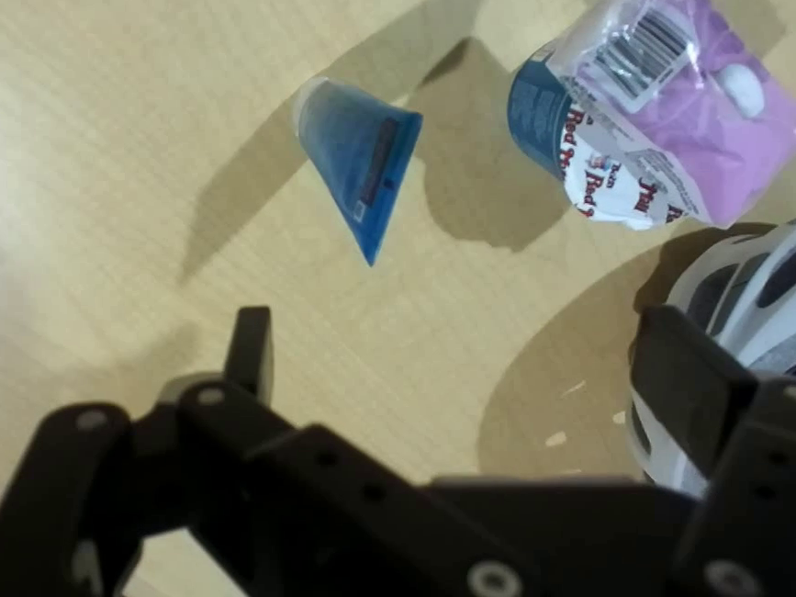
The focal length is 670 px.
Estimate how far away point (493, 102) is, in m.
0.37
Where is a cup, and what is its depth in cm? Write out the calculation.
Pixel: (536, 110)
Endpoints: (517, 72), (639, 229)
Size in the image = √((639 - 517)² + (229 - 72)²) = 199 px
Real size ≈ 10.7 cm
Depth = focal length · real size / size in the image = 670 · 10.7 / 199 = 36.0 cm
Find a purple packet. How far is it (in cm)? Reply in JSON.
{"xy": [700, 116], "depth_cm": 27.1}
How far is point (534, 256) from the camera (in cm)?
42.0
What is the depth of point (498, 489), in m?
0.10
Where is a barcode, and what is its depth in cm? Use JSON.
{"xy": [640, 56], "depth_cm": 26.9}
